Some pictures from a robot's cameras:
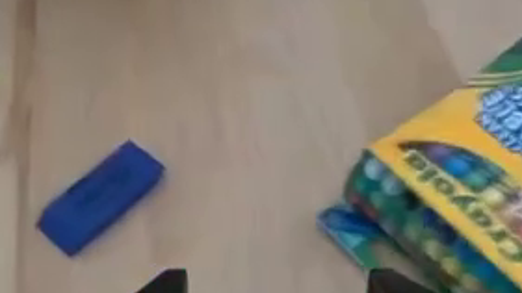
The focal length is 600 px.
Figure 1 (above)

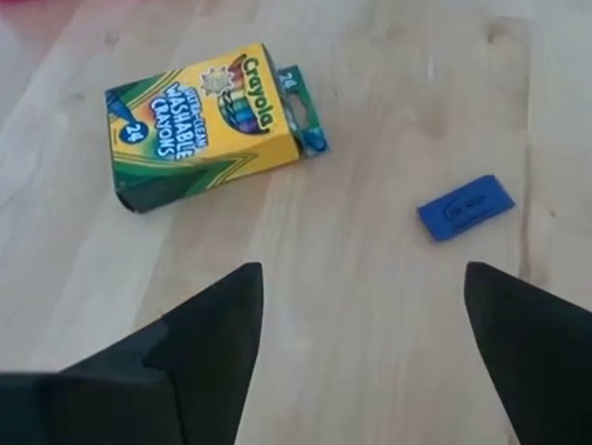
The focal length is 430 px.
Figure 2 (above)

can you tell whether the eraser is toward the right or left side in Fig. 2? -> right
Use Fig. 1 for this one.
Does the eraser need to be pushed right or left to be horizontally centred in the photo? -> right
